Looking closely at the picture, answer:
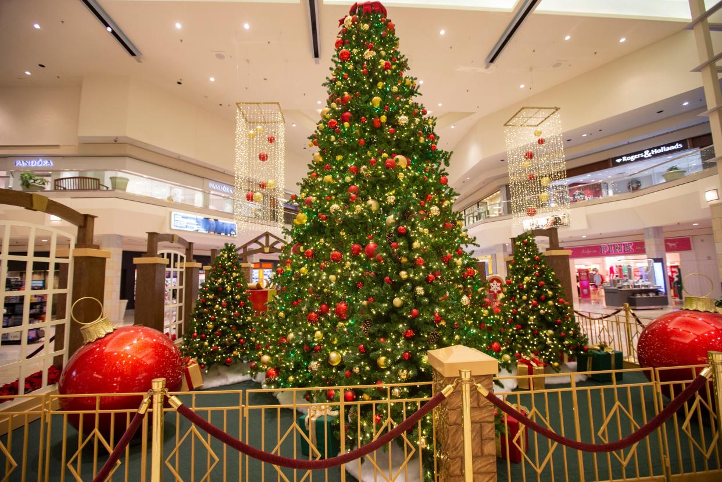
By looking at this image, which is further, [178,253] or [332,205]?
[178,253]

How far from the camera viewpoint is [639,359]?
3707mm

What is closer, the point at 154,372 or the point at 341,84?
the point at 154,372

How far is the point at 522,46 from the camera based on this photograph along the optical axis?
1030 centimetres

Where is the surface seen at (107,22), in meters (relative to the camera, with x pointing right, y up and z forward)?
(-6.89, 5.91, 8.73)

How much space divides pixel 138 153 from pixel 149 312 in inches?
418

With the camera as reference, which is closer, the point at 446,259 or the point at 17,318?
the point at 446,259

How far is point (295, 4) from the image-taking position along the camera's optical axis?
8234 millimetres

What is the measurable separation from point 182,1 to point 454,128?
12822 mm

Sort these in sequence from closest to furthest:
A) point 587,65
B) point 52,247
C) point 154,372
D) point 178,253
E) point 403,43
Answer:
point 154,372 < point 52,247 < point 178,253 < point 403,43 < point 587,65

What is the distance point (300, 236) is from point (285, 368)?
1.65m

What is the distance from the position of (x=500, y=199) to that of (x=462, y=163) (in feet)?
9.82

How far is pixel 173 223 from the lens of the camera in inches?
473

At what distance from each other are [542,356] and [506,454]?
2.59 meters

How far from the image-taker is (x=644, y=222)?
11.8 meters

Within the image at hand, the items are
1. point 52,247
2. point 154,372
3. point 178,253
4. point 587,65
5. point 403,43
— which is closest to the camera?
point 154,372

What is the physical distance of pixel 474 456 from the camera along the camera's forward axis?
209 centimetres

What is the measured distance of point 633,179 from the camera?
11.9m

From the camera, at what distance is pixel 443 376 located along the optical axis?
215cm

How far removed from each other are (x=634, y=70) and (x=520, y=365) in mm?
12683

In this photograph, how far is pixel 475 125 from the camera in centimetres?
1623

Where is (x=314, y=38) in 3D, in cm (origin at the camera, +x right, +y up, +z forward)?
(-132, 576, 917)

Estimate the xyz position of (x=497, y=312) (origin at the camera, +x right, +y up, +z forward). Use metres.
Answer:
(2.05, -1.07, 4.81)
